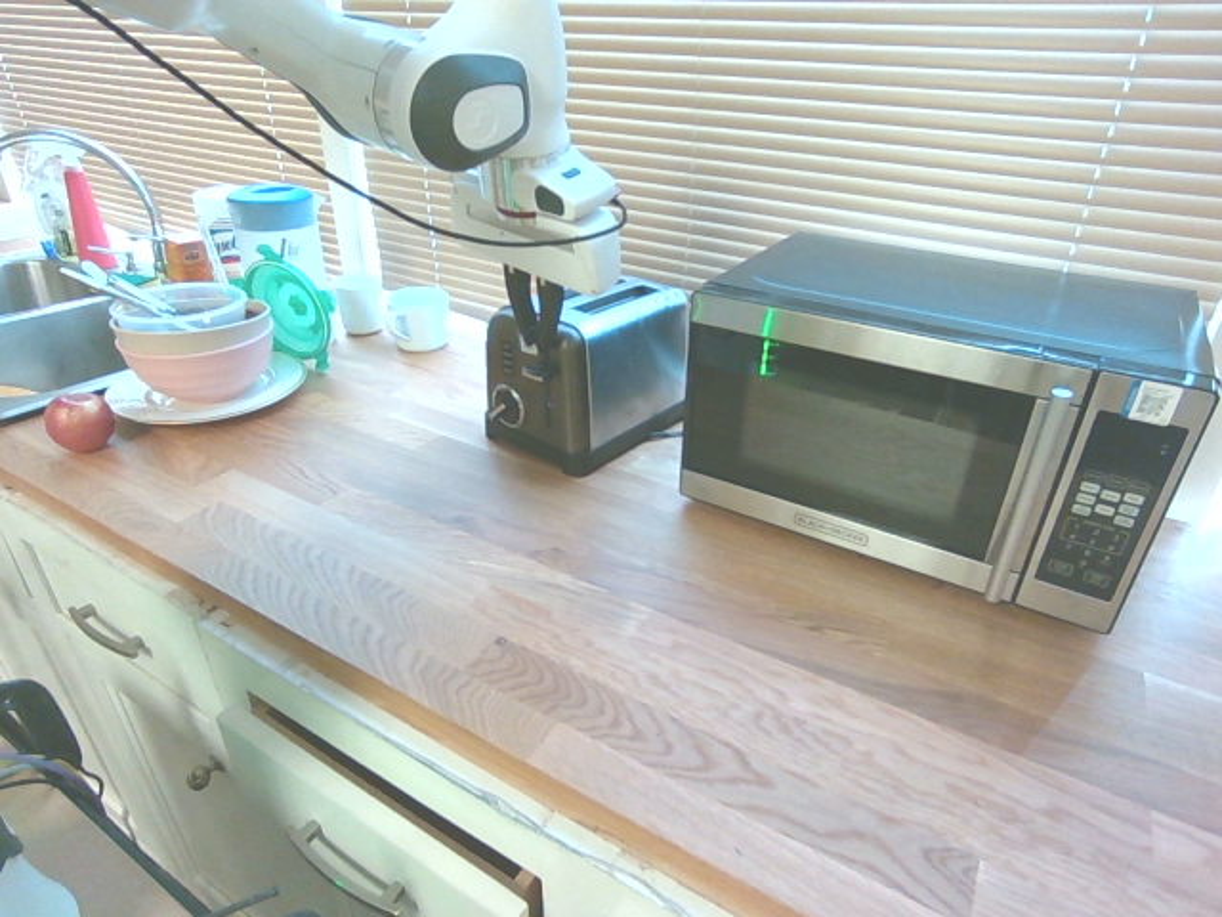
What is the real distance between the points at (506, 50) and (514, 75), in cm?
2.2
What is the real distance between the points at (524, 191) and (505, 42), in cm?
12.0
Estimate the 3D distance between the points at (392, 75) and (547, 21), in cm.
13.2
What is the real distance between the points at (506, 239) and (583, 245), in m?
0.11
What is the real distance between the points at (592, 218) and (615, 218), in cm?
2.6
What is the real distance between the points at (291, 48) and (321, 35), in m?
0.03
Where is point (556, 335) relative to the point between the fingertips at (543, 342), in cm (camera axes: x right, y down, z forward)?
1.6, -0.4, -2.4
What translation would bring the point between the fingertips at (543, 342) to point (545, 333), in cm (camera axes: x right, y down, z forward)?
0.5, -0.5, -3.1
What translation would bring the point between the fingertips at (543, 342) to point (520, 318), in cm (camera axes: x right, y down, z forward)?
-2.3, -2.4, -1.8
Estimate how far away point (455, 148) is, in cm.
57.7
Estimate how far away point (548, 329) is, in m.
0.79
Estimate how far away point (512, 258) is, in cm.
75.7
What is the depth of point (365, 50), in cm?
58.2
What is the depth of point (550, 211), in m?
0.67
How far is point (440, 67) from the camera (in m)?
0.55
